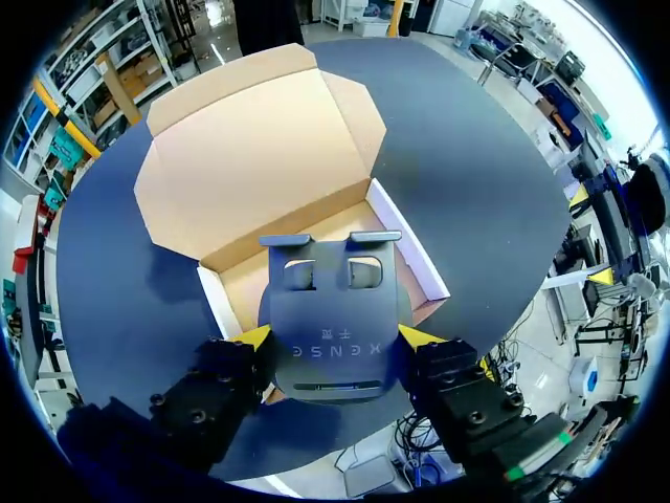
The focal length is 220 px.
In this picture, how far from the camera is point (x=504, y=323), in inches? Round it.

9 in

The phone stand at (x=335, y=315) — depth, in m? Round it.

0.09 m

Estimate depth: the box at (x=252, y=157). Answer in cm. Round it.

17 cm

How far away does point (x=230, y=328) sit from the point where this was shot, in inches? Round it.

7 in

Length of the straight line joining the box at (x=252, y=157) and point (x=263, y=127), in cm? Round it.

3 cm

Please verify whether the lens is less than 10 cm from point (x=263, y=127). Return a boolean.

false

